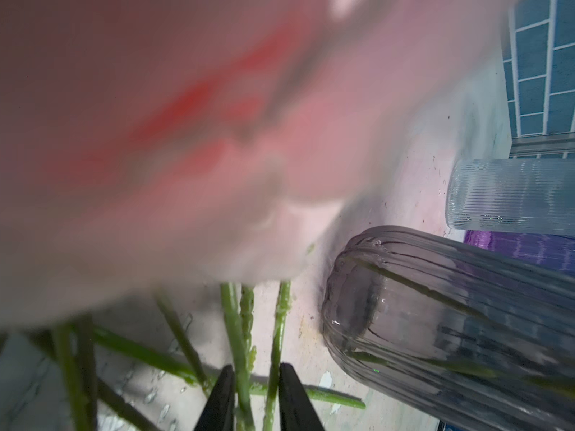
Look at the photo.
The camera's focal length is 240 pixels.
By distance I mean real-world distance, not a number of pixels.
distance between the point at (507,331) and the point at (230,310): 13.0 centimeters
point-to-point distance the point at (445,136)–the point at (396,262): 21.6 centimeters
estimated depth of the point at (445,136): 29.9 centimeters
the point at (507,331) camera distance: 12.4 centimeters
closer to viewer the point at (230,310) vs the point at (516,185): the point at (230,310)
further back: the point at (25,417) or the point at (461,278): the point at (461,278)
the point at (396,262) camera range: 14.7 centimeters
